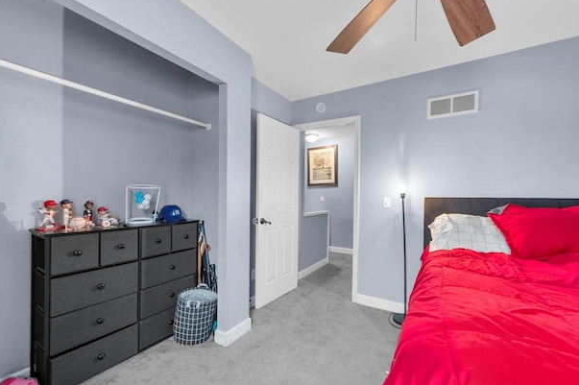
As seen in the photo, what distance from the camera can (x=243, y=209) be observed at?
231cm

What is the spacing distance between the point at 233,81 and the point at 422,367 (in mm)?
2246

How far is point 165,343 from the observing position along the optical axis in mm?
2096

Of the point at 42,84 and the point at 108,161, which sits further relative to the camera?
the point at 108,161

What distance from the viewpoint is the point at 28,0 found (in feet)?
5.35

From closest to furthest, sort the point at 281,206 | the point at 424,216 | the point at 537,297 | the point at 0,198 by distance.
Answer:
the point at 537,297
the point at 0,198
the point at 424,216
the point at 281,206

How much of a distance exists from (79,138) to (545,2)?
3.45 meters

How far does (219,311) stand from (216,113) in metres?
1.89

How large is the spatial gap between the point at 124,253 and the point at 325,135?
4.23 meters

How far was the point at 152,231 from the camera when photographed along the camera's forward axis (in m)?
2.04

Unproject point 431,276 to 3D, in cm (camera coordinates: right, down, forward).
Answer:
(85, 50, 152)

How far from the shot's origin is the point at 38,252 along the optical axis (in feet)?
5.24

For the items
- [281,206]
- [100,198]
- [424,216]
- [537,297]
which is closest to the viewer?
[537,297]

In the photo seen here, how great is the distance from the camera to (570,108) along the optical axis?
6.80 ft

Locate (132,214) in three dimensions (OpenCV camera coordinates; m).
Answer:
(-1.40, 0.20, 2.25)

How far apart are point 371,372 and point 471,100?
2.54 metres

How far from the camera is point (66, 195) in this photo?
1837 millimetres

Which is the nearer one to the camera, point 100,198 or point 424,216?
point 100,198

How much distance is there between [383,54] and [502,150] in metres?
1.40

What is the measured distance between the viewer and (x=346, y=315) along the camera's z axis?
2.65 meters

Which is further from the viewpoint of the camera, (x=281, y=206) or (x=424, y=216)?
(x=281, y=206)

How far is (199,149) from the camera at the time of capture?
2714 millimetres

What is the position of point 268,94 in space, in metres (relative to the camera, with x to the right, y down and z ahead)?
(-0.26, -1.21, 3.11)
